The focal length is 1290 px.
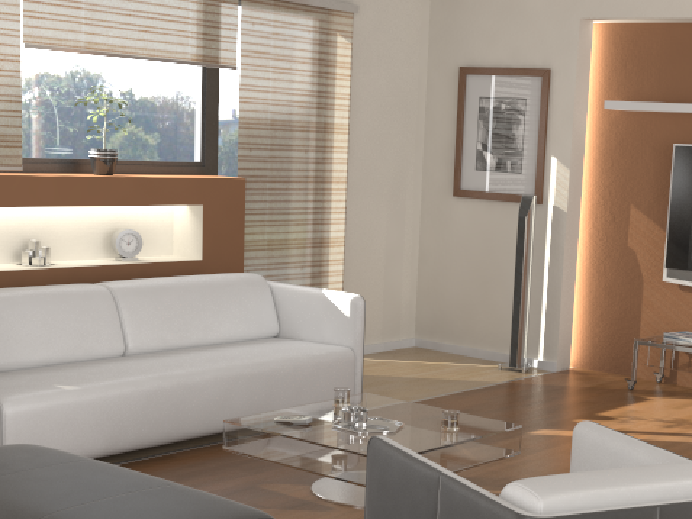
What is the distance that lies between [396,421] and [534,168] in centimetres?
348

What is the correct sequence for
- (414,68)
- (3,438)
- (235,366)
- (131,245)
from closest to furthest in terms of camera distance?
(3,438) < (235,366) < (131,245) < (414,68)

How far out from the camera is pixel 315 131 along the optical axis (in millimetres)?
8350

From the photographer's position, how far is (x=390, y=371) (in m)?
8.29

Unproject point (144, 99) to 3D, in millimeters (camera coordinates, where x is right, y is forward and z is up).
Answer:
(-1136, 7665, 905)

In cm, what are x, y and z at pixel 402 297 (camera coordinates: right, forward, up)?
(40, 919, -27)

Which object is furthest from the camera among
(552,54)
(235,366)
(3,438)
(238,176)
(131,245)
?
(552,54)

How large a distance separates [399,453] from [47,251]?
388 centimetres

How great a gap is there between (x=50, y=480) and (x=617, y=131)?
5233 millimetres

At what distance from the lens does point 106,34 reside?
280 inches

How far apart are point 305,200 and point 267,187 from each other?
1.13 ft

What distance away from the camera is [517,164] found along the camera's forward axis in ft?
28.4

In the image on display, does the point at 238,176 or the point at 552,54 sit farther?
the point at 552,54

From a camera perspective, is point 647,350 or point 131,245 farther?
point 647,350

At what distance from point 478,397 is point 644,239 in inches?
67.0

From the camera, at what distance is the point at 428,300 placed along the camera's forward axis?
9.23 m

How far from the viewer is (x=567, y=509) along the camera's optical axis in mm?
3009

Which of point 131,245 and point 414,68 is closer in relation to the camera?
point 131,245

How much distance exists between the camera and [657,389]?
26.3 feet

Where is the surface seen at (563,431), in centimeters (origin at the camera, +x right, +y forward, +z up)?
(116, 675, -91)

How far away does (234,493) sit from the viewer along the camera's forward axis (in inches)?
213

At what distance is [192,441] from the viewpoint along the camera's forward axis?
6.28 meters

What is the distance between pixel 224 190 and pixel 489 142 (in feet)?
6.72
